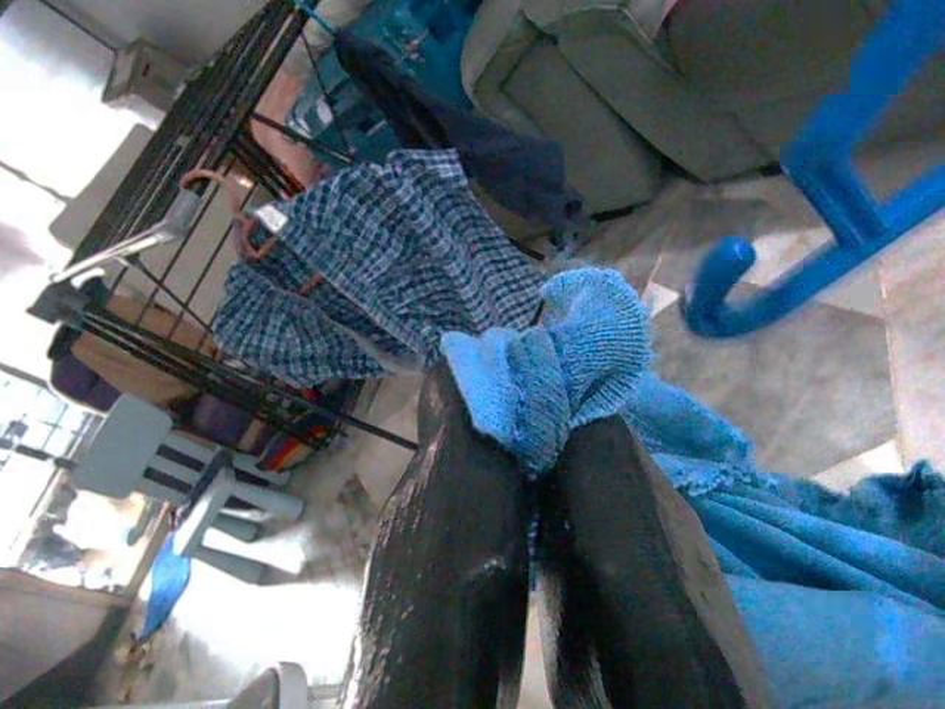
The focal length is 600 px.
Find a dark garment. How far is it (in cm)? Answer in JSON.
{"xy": [520, 169], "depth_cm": 77.6}
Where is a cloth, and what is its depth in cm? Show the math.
Position in the image: (415, 265)
Edges: (217, 339), (492, 223)
Apparent span = sqrt((492 - 217)**2 + (339 - 223)**2) = 298 px
Physical span ~ 39.9 cm
Depth = focal length * physical span / apparent span = 600 * 39.9 / 298 = 80.3 cm
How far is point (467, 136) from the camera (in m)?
0.77
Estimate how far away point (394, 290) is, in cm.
75.9
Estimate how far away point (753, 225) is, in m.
1.06
